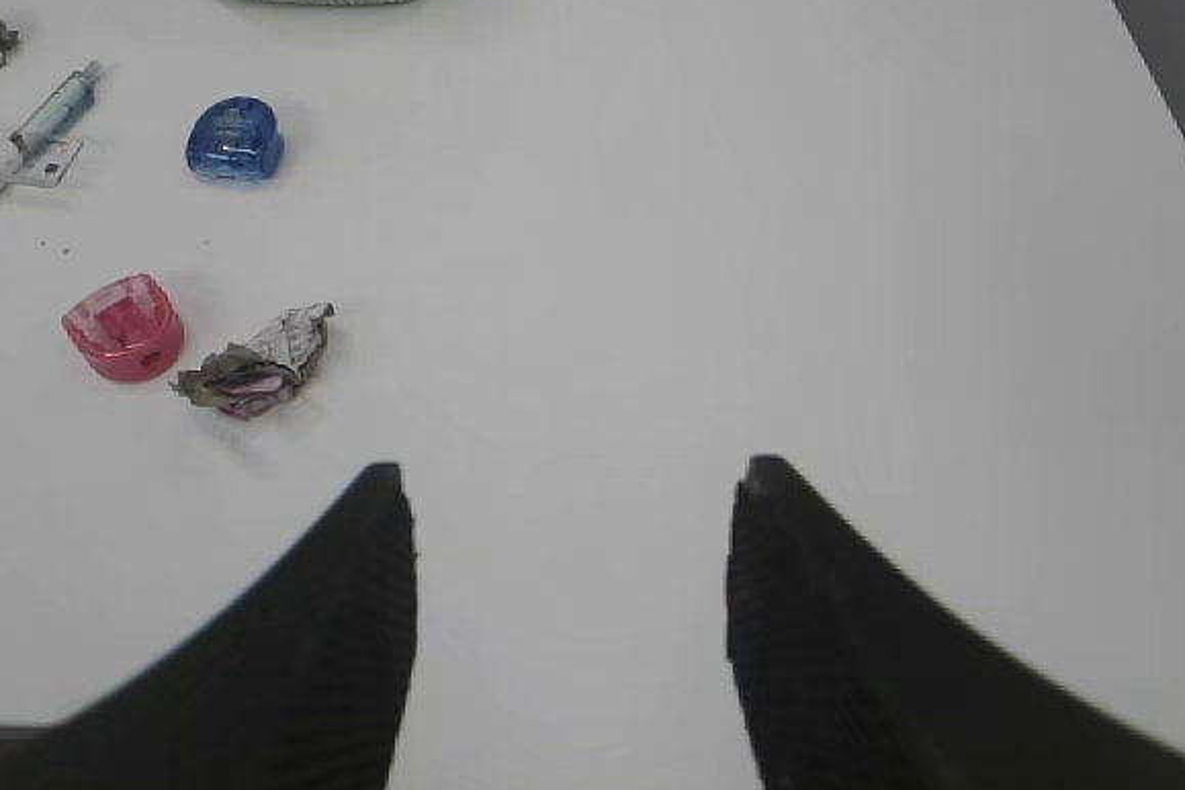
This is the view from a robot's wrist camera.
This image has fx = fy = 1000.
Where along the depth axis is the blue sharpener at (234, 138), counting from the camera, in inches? 17.5
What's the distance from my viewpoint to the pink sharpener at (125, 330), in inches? 15.1
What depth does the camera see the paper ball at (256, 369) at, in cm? 36.8
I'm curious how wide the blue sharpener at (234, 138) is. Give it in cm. 3.9
